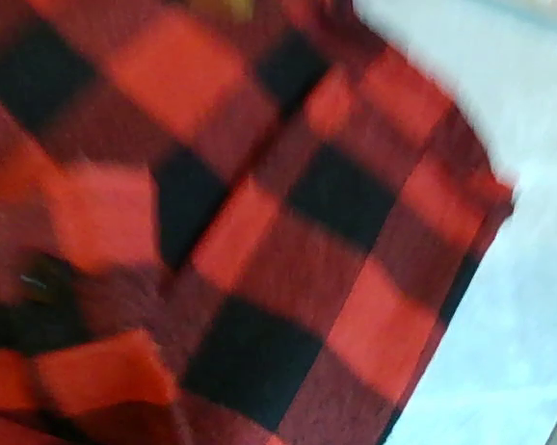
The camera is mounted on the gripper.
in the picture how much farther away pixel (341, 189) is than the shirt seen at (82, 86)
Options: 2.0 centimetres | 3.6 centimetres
3.6 centimetres

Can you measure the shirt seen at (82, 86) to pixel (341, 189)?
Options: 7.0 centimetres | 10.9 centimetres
10.9 centimetres

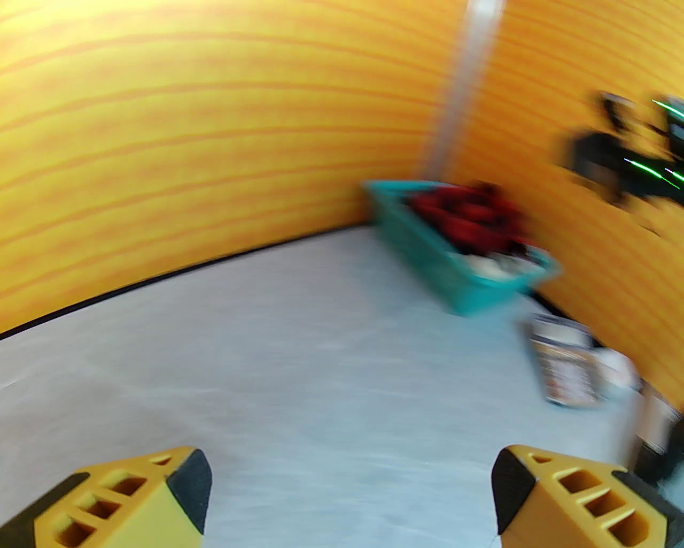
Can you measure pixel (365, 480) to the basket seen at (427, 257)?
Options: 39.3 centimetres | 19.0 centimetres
39.3 centimetres

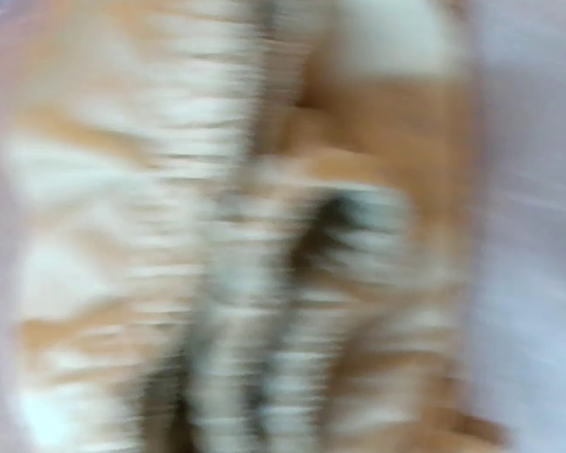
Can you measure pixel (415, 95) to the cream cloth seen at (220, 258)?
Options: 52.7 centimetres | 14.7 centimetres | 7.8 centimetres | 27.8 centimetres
7.8 centimetres

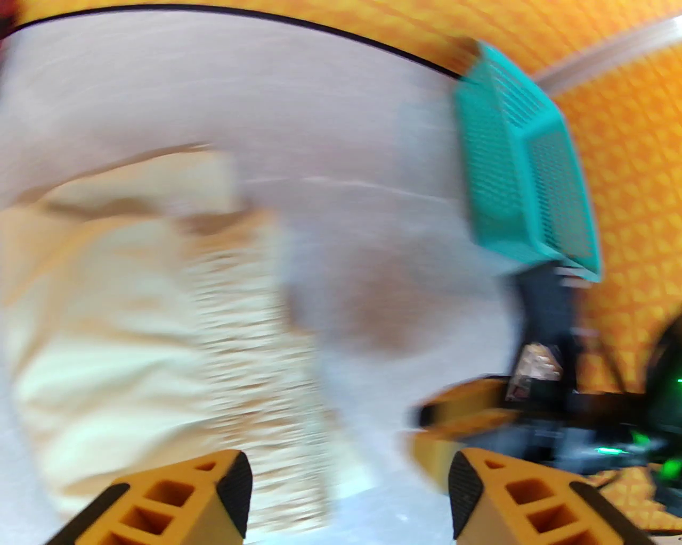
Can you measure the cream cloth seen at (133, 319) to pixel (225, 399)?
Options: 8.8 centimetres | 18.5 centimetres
8.8 centimetres

